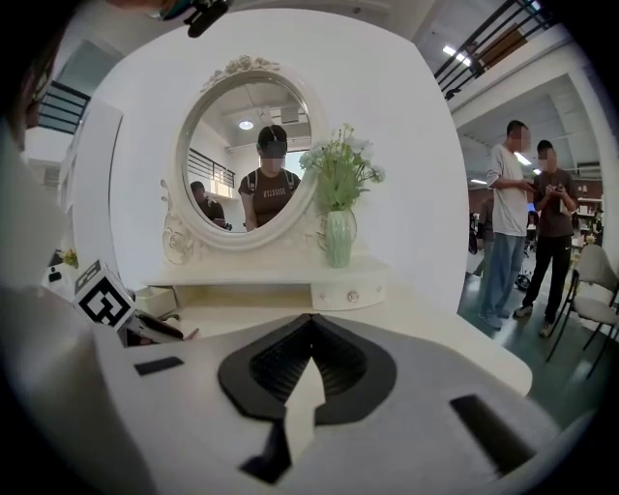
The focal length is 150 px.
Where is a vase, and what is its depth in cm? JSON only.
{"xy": [338, 232], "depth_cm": 29.9}
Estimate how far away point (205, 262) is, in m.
0.410
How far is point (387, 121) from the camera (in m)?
0.355
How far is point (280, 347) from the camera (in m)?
0.068
